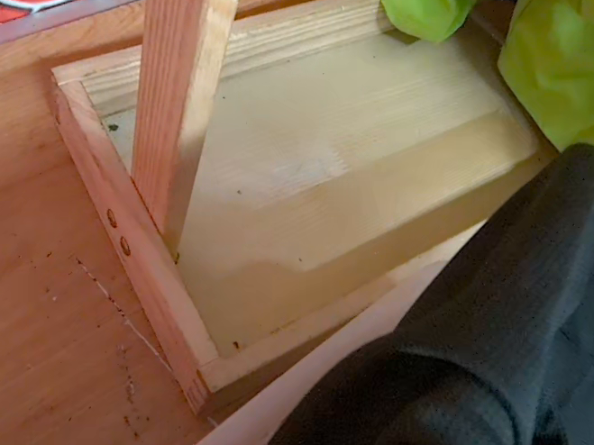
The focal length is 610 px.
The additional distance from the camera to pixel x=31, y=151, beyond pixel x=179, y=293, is 2.7 inches.
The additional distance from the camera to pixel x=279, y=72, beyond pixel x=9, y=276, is 5.8 inches.
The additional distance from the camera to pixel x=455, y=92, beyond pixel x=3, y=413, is 9.6 inches.
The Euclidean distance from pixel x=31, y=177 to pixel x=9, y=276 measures 2.9 inches.
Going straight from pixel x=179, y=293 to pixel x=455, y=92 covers 13.8 inches.
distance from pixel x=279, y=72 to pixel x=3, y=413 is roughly 13.0 inches
